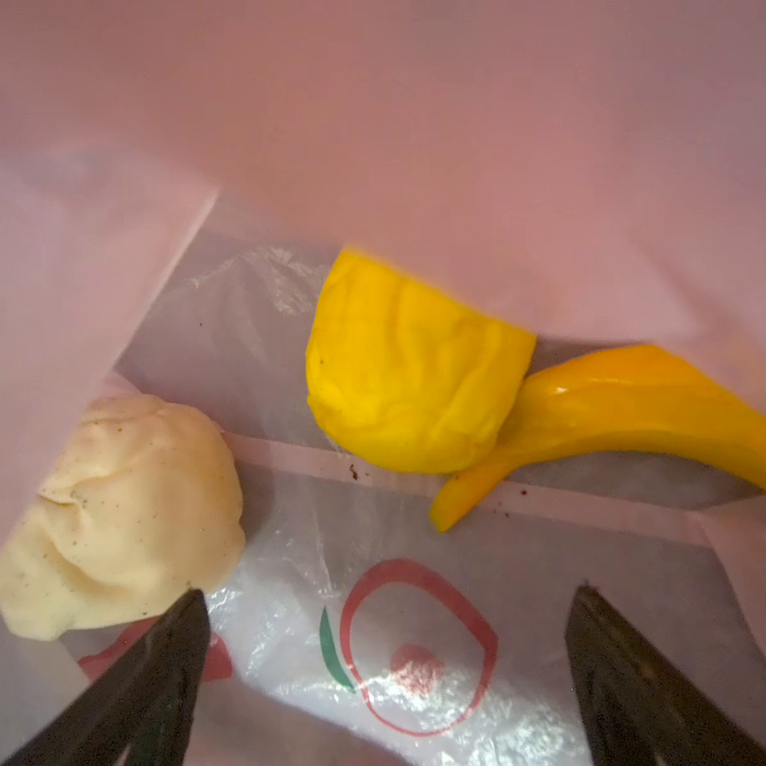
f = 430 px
Let's figure out how wide the beige ball at (135,511) is. I need it in centimeters. Answer in JSON. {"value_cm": 6.4}
Looking at this photo, what's the depth of the beige ball at (135,511)? I need it in centimeters. Answer in JSON. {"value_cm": 13.1}
